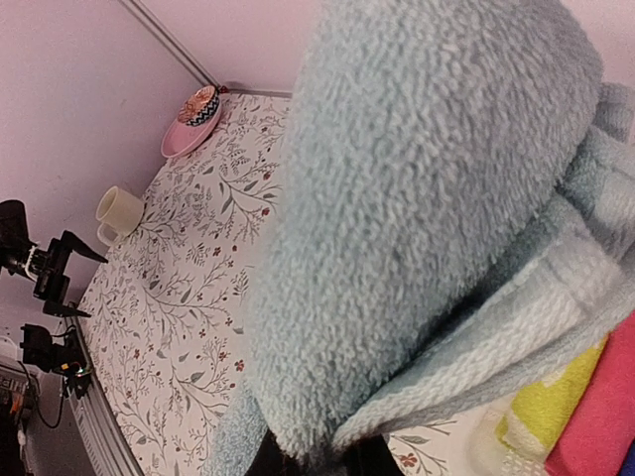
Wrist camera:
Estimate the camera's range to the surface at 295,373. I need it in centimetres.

That's 6.7 centimetres.

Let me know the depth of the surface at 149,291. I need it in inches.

Around 22.9 inches.

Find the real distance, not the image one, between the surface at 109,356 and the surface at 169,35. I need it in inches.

Around 29.8 inches.

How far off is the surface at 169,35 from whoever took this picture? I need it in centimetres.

I'd estimate 68.8 centimetres.

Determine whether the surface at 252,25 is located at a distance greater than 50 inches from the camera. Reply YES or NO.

NO.

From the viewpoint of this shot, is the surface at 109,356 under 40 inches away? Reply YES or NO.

YES.

